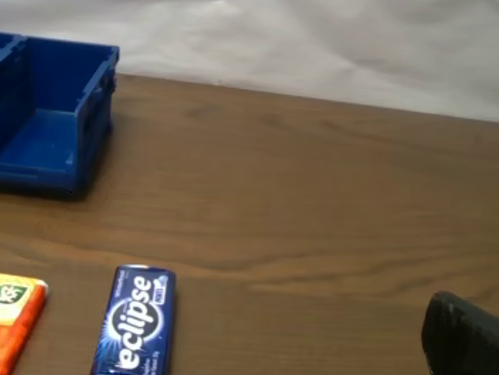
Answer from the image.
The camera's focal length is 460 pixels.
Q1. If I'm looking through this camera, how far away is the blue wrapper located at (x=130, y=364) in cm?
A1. The camera is 24 cm from the blue wrapper located at (x=130, y=364).

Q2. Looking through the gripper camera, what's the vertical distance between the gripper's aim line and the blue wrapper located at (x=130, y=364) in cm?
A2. Move 13 cm down.

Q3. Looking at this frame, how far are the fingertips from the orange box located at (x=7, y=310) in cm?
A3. Around 4 cm, I'd say.

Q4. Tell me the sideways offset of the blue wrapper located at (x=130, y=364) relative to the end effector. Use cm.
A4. That's 4 cm to the left.

